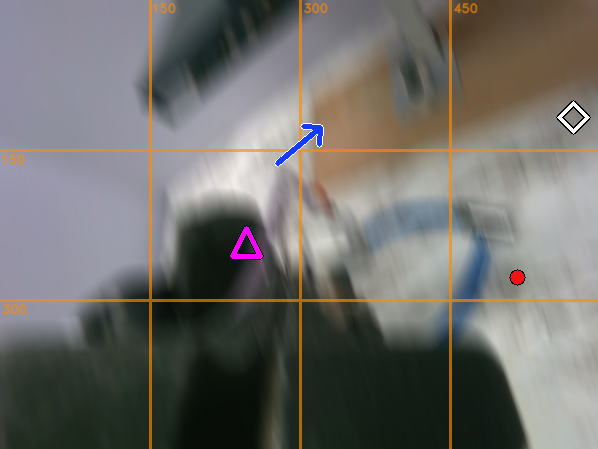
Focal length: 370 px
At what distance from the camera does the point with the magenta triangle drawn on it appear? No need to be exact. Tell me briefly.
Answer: The camera is 29 centimetres from the point with the magenta triangle drawn on it.
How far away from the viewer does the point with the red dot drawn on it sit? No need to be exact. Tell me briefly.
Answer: I'd estimate 39 centimetres.
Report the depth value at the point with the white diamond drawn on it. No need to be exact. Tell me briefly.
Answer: Looks like 39 centimetres.
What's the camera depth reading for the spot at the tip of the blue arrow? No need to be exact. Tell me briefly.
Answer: Estimated at 68 centimetres.
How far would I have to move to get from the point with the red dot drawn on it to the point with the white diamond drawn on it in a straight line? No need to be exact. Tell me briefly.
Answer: It's about 18 centimetres.
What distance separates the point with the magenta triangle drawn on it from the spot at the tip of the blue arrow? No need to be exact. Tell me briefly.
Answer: Somewhere around 44 centimetres.
